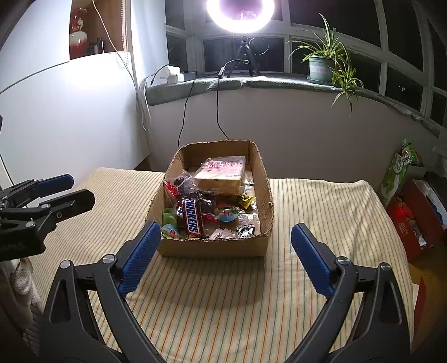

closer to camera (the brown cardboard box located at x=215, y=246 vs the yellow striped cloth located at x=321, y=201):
The brown cardboard box.
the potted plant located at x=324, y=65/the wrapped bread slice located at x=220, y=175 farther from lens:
The potted plant.
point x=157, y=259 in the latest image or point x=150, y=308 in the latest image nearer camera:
Point x=150, y=308 in the latest image.
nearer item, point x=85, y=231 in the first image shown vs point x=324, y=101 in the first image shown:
Point x=85, y=231 in the first image shown.
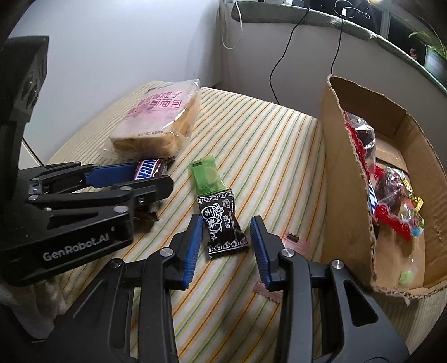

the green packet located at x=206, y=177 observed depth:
149 mm.
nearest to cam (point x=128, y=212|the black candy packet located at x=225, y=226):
Point x=128, y=212.
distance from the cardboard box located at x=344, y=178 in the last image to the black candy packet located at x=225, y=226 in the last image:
90 mm.
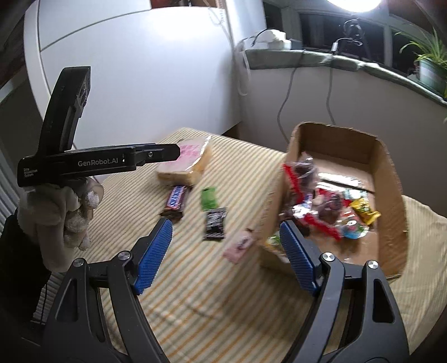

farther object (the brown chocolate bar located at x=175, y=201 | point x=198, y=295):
The brown chocolate bar located at x=175, y=201.
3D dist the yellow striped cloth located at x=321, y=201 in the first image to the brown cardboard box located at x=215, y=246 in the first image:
228 mm.
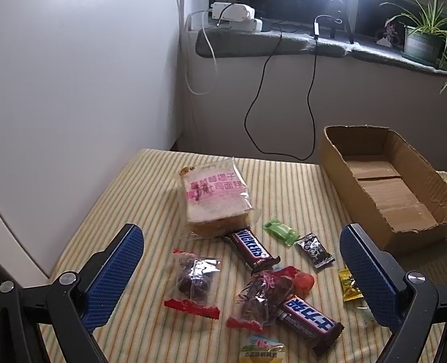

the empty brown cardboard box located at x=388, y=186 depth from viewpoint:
373 mm.
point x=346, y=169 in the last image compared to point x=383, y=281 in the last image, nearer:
Point x=383, y=281 in the last image.
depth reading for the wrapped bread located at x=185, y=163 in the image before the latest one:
294 mm.
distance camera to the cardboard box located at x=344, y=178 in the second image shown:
99 mm.
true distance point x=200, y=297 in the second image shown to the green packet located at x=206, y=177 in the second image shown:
98 mm.
